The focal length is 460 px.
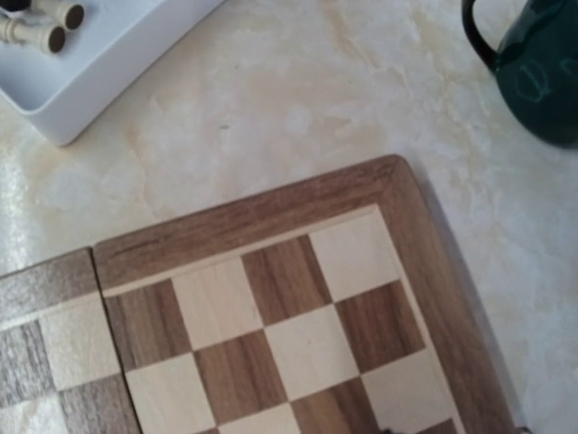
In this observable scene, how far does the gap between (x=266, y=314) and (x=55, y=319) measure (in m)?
0.087

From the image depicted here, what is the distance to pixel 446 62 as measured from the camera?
0.822ft

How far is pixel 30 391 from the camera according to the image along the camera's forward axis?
16.6cm

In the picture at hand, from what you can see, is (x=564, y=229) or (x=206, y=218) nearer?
(x=206, y=218)

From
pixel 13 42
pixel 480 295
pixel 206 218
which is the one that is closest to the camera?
pixel 206 218

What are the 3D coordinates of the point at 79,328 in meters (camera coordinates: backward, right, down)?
(-0.174, -0.083, 0.045)

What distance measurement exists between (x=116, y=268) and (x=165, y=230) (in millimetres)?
26

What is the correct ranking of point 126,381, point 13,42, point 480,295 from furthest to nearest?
point 13,42 > point 480,295 > point 126,381

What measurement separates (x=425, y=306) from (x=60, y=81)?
0.218m

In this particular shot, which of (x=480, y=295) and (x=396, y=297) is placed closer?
(x=396, y=297)

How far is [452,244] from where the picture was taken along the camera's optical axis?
219mm

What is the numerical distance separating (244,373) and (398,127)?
0.146m

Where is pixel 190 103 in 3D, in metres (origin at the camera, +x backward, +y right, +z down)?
(-0.234, -0.049, -0.059)

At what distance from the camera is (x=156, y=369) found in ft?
0.563

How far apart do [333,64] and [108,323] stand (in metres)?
0.174

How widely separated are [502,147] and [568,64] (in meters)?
0.062

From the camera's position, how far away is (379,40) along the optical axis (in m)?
0.252

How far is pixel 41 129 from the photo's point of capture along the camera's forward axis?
20.3 centimetres

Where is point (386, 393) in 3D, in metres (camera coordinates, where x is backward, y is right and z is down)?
(-0.174, 0.040, 0.070)

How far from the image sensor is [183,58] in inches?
9.53

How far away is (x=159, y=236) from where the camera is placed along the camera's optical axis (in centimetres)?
18.7

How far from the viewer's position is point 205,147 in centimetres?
22.7

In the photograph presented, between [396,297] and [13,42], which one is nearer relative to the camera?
[396,297]
